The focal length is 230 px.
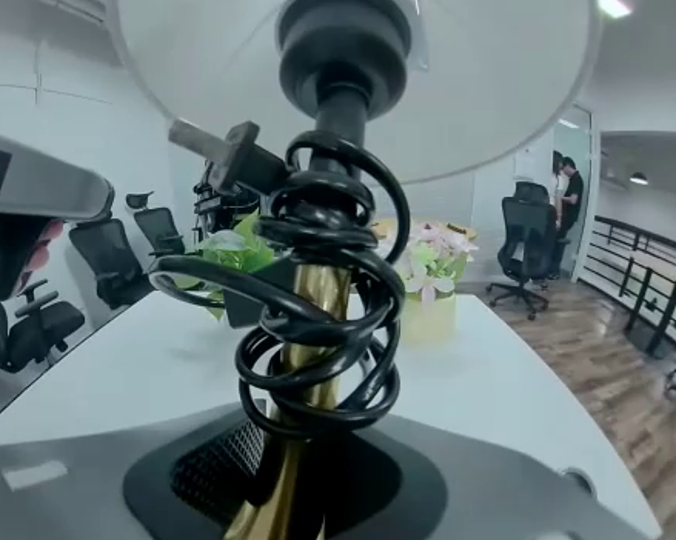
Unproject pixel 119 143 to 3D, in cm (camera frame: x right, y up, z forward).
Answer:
(-194.2, 124.3, 145.2)

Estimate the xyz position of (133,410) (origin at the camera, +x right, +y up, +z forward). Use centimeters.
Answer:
(-26.2, -18.3, 19.9)

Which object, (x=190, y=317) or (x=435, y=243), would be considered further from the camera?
(x=190, y=317)

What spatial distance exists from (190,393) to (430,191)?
2.432 meters

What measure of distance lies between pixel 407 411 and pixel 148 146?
2915mm

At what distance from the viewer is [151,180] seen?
1883 millimetres

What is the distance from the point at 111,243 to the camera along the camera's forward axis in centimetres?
131.3

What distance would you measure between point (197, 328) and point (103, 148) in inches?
90.33

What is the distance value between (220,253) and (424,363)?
0.360 metres

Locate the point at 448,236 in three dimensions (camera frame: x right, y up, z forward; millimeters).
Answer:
(179, 55, 368)

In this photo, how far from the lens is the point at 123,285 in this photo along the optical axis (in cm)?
126.6

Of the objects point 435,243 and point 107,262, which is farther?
point 107,262

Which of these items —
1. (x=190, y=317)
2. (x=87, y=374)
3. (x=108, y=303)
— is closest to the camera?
(x=87, y=374)

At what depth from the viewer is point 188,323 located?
0.404 meters

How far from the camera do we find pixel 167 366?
285mm

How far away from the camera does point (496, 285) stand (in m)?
2.332

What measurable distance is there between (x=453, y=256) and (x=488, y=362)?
6.99 inches

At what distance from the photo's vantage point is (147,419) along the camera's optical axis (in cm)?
19.4

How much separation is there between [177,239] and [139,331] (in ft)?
6.374

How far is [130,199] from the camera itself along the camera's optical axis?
1.638m

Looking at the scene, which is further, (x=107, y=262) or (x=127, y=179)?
(x=127, y=179)

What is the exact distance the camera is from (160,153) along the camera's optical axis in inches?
76.86

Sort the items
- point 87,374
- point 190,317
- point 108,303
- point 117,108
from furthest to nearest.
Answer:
point 117,108, point 108,303, point 190,317, point 87,374
